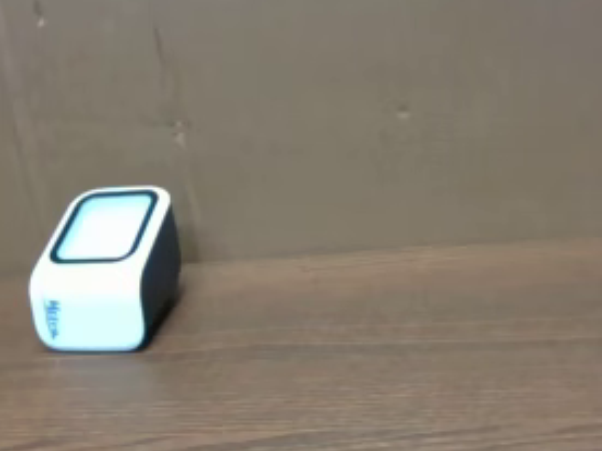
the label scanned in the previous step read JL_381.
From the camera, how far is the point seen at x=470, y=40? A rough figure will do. 57 cm
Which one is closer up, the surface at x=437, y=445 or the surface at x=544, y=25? The surface at x=437, y=445
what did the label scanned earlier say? JL_381
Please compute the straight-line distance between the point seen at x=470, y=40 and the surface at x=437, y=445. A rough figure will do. 33 cm
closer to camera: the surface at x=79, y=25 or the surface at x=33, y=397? The surface at x=33, y=397
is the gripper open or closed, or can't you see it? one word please unseen
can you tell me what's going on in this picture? a small white and black device with rounded corners sits on a brown wood-grain surface in front of a plain grey-brown wall.
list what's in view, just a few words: white and black device, wood-grain surface, wall
